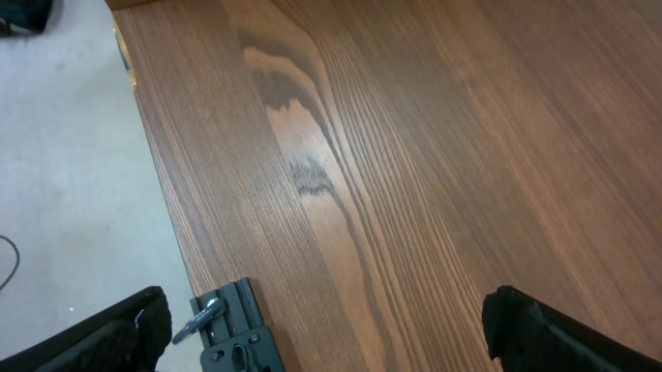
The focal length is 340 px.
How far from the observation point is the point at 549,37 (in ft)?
1.730

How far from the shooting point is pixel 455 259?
1.307ft

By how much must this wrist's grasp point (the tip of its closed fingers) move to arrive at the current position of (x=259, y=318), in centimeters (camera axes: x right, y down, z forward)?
(-7.3, 10.1, 24.8)

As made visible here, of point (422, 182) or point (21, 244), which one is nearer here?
point (422, 182)

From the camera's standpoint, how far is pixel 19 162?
1.137 meters

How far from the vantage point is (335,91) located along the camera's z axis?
45.5 centimetres

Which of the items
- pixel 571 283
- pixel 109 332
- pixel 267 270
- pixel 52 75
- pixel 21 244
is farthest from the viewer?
pixel 52 75

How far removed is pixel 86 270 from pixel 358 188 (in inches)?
41.79

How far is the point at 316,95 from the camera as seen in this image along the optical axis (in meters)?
0.450

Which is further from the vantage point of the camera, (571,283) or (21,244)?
(21,244)

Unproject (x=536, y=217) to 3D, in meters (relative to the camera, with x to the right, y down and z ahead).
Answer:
(0.262, 0.039, 0.426)

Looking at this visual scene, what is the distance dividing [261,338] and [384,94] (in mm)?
337

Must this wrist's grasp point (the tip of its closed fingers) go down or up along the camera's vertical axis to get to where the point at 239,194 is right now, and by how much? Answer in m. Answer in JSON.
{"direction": "up", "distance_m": 0.025}

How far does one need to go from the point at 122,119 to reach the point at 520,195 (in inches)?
51.53

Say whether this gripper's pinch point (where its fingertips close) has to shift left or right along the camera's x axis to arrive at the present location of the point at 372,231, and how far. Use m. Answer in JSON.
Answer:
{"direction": "right", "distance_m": 0.050}

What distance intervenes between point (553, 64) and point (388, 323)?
461 mm

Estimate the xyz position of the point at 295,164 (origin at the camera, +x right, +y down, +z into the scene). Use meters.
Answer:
(-0.045, -0.027, 0.416)

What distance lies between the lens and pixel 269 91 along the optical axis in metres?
0.445

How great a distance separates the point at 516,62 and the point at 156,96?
20.24 inches

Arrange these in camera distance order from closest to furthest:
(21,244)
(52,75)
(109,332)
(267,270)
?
1. (109,332)
2. (267,270)
3. (21,244)
4. (52,75)

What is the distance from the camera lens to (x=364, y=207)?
408 mm

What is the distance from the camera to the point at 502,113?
472mm

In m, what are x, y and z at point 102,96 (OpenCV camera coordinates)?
(-0.855, -0.339, 1.244)

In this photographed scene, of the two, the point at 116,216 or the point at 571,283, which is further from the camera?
the point at 116,216

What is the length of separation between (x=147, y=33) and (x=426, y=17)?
405 millimetres

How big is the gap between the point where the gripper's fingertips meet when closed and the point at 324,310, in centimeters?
29.0

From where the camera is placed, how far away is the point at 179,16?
469 mm
